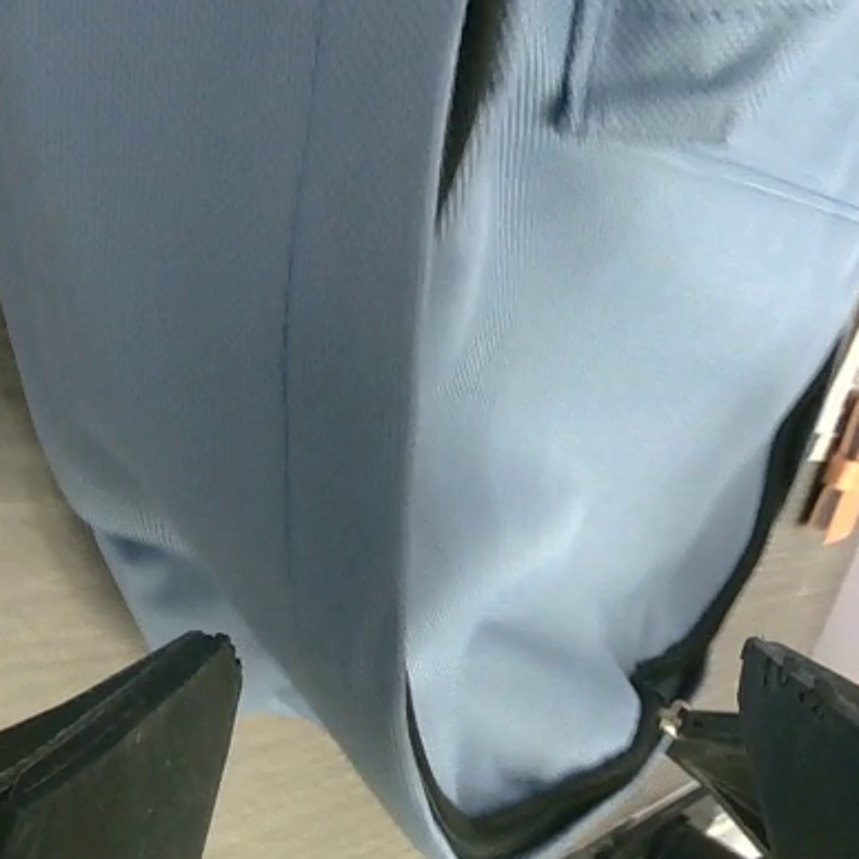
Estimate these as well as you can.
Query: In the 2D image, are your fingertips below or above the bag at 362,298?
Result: Below
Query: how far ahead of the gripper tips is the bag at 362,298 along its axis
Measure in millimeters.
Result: 7 mm
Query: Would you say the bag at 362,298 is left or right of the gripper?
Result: Left
